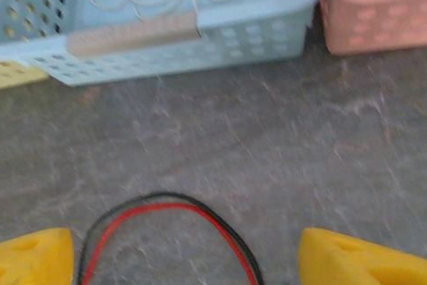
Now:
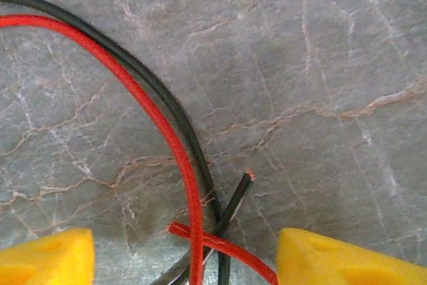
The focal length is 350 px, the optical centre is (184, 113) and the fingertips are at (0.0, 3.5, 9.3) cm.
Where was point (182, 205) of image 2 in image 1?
out of view
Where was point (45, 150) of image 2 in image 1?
[185, 270]
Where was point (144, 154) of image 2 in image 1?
[233, 278]
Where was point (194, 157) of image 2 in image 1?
[259, 284]
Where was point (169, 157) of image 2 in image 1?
[247, 282]
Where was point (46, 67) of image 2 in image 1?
[191, 229]
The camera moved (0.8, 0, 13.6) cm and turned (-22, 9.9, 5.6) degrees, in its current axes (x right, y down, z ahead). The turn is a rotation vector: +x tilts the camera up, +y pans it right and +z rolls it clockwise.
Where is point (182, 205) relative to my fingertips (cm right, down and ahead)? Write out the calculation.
In image 1: out of view, so can't triangulate
Depth ≈ 10.5 cm
Right of the camera = (x - centre x) · depth / focal length = (182 - 184) · 10.5 / 350 = -0.1 cm
Down from the camera = (y - centre y) · depth / focal length = (205 - 113) · 10.5 / 350 = 2.8 cm
From the fingertips = (right, down, depth) - fingertips = (-0.1, 2.8, 10.5) - (0.0, 3.5, 9.3) = (-0.1, -0.7, 1.2) cm
Between the fingers? maybe
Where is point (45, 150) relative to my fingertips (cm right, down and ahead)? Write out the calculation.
In image 1: (185, 270)
Lens distortion: small
Corrected for the turn = (185, 270) rotated by (22, -9.9, -5.6) degrees = (134, 129)
Parallax in x = 134 - 45 = 89 px
Pixels from centre = 134 - 184 = -50 px
Depth = (focal length · move right - pixels from centre · move ahead) / parallax = (350 · 0.8 - (-50) · 13.6) / 89 = (280 - (-680)) / 89 = 960 / 89 = 10.8 cm
Right of the camera = (x - centre x) · depth / focal length = (45 - 184) · 10.8 / 350 = -4.3 cm
Down from the camera = (y - centre y) · depth / focal length = (150 - 113) · 10.8 / 350 = 1.1 cm
From the fingertips = (right, down, depth) - fingertips = (-4.3, 1.1, 10.8) - (0.0, 3.5, 9.3) = (-4.3, -2.4, 1.5) cm
Between the fingers? no
